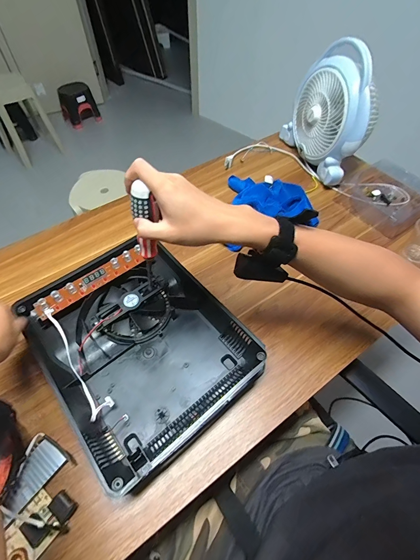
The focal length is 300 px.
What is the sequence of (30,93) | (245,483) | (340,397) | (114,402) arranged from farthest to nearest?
1. (30,93)
2. (340,397)
3. (245,483)
4. (114,402)

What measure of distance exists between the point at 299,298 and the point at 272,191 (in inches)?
10.97

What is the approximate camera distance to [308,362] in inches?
19.37

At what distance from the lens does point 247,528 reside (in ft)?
1.459

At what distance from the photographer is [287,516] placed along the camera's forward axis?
0.410m

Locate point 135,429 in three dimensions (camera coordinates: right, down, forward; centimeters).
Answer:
(-10.5, 21.1, 42.0)

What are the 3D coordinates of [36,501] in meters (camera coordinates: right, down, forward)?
(-0.223, 0.285, 0.383)

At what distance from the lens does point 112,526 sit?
1.227ft

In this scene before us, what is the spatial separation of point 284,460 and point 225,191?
58.5 cm

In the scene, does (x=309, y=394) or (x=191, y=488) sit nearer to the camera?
(x=191, y=488)

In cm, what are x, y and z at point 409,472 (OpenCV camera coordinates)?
(20.1, 19.4, 30.1)

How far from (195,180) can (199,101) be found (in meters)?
2.185

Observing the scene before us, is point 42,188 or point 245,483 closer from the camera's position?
point 245,483

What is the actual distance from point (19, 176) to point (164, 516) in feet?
7.465

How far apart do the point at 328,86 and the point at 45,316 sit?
0.759 m

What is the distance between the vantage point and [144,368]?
0.467 m

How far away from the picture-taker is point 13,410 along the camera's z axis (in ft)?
1.470

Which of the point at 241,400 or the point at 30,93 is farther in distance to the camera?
the point at 30,93

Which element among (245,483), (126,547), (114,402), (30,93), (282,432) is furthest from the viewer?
(30,93)

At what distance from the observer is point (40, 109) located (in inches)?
75.65

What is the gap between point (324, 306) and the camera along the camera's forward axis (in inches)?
20.88

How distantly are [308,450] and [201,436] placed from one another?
24.8cm

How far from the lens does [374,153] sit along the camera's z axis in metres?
0.865
